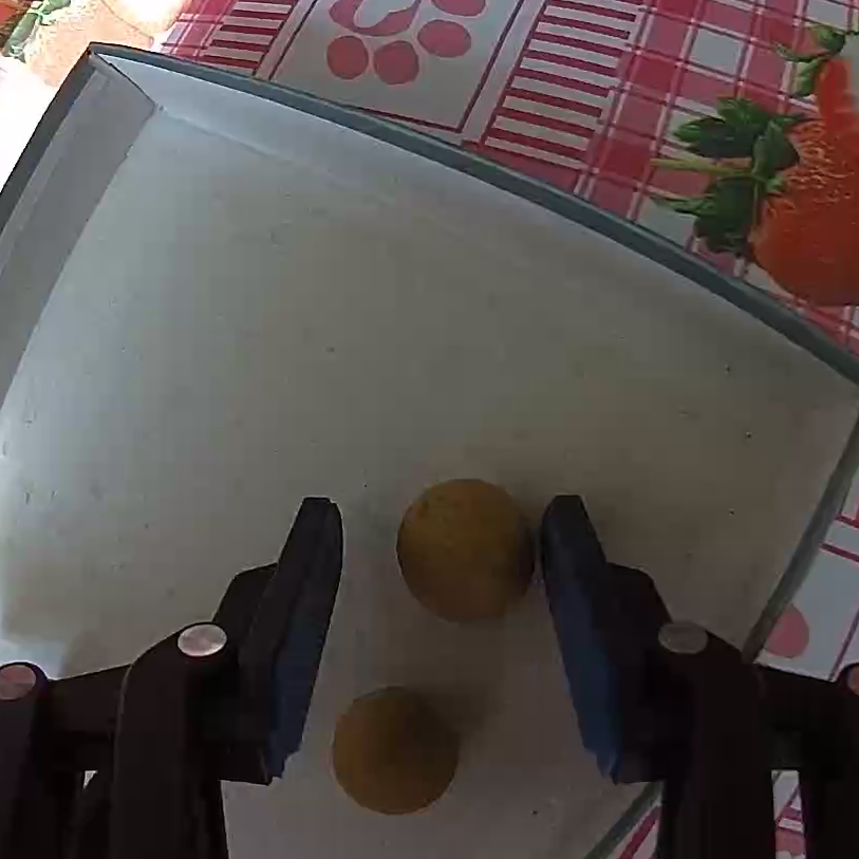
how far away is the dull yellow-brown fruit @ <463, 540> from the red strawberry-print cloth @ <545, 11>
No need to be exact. Roughly 0.13 m.
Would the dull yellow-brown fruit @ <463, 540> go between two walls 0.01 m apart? No.
